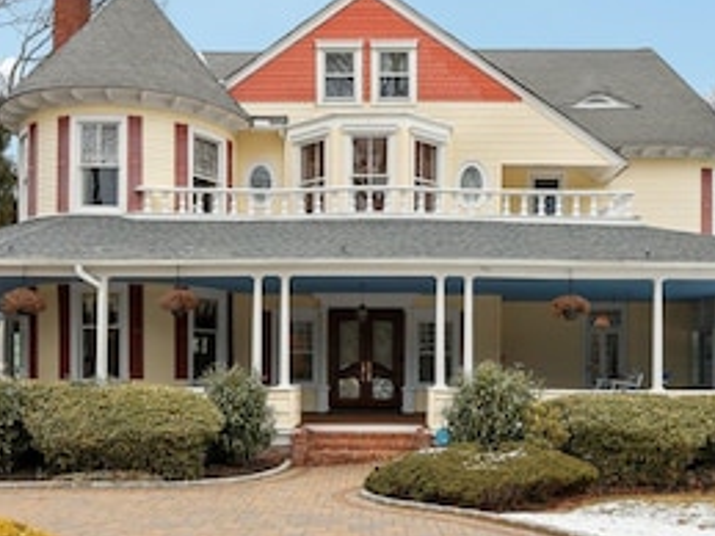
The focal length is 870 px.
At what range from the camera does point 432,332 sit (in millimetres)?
19929

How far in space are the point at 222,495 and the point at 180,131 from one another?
984 cm

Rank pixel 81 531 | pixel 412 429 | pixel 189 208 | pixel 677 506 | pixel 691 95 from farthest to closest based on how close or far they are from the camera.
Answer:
1. pixel 691 95
2. pixel 189 208
3. pixel 412 429
4. pixel 677 506
5. pixel 81 531

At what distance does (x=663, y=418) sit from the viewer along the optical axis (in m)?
12.6

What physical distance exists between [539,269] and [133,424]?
7614 millimetres

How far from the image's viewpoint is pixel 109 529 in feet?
30.5

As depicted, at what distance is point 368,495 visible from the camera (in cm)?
1143

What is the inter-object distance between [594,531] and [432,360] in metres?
10.8

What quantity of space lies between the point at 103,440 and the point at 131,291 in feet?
18.5

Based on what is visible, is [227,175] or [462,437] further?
[227,175]

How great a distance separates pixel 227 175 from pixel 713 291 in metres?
11.3

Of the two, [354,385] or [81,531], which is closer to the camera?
[81,531]

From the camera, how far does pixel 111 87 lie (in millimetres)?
18322

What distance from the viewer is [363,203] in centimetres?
1951

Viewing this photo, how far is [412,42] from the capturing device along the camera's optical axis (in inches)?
824

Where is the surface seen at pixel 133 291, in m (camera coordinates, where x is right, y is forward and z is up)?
(-4.59, 17.93, -0.53)

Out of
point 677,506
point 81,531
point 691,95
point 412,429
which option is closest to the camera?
point 81,531

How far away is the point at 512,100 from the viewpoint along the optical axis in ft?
69.5

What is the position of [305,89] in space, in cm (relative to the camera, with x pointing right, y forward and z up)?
(-122, 2098, 407)

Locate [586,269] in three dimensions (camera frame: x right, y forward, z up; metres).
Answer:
(4.12, 15.65, -0.06)

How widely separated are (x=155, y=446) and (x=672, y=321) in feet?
46.9

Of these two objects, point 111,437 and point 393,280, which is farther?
point 393,280

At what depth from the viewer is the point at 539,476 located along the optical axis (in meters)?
11.0
